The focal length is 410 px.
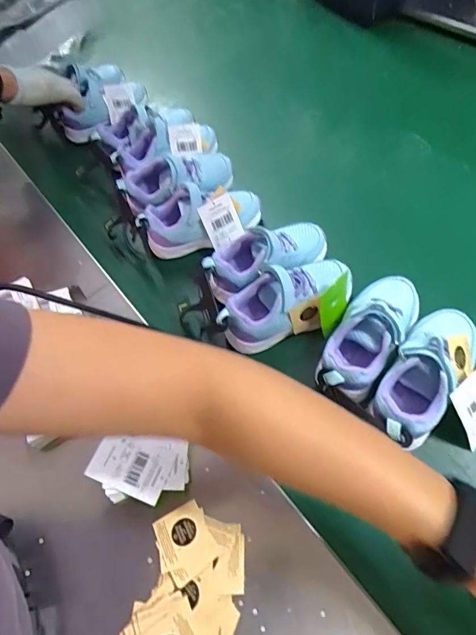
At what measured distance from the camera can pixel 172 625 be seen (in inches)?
12.91

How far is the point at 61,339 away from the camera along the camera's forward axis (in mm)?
221

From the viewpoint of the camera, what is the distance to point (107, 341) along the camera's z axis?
0.23 metres

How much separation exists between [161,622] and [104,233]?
19.06 inches

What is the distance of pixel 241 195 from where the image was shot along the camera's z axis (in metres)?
0.57

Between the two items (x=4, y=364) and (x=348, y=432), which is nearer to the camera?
(x=4, y=364)

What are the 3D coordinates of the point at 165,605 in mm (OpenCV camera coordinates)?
(-60, 238, 336)

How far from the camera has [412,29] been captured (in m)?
0.73

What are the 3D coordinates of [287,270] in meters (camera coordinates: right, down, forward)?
(0.058, -0.055, 0.474)

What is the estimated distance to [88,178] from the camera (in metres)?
0.65

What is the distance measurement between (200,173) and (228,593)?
0.51 m

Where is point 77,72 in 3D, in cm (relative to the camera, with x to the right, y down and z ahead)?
(-29.8, -45.5, 75.6)

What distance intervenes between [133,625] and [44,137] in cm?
78.3

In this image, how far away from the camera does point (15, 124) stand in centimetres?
76.2

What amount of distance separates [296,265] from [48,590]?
1.411ft

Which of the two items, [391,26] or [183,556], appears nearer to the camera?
[183,556]

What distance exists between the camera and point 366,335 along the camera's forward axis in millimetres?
431

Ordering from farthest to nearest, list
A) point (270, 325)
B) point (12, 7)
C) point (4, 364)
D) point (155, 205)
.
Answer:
point (12, 7) → point (155, 205) → point (270, 325) → point (4, 364)

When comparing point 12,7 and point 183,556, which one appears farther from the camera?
point 12,7

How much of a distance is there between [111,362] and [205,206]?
35.4cm

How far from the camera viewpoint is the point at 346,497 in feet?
0.81

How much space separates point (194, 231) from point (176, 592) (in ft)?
1.33

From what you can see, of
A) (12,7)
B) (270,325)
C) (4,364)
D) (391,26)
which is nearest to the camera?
(4,364)
